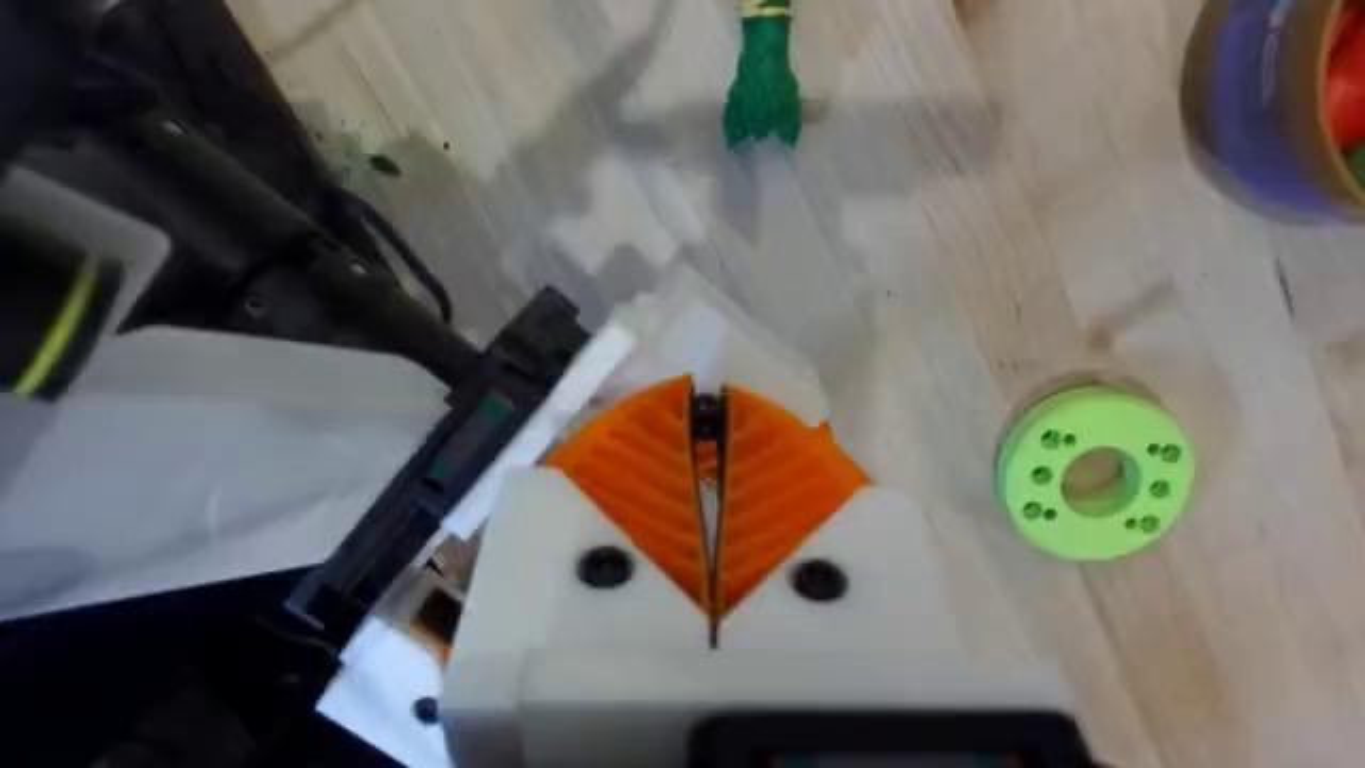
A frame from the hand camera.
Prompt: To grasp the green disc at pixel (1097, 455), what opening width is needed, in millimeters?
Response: ~91 millimeters

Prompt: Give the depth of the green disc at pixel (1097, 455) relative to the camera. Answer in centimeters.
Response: ~39.2 centimeters

